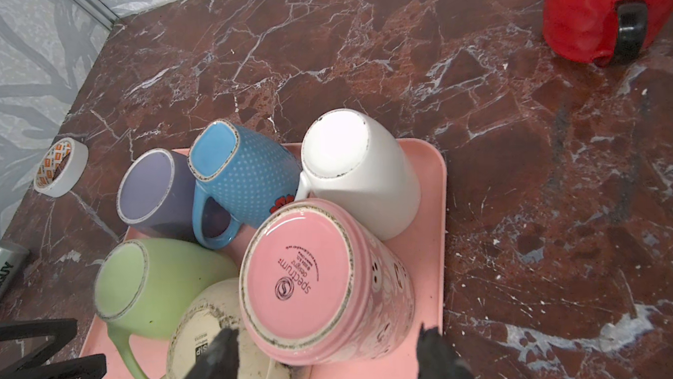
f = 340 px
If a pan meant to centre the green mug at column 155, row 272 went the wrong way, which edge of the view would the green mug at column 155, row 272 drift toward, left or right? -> Left.
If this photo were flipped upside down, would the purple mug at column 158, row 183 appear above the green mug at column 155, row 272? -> No.
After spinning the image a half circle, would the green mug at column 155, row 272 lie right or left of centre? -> Right.
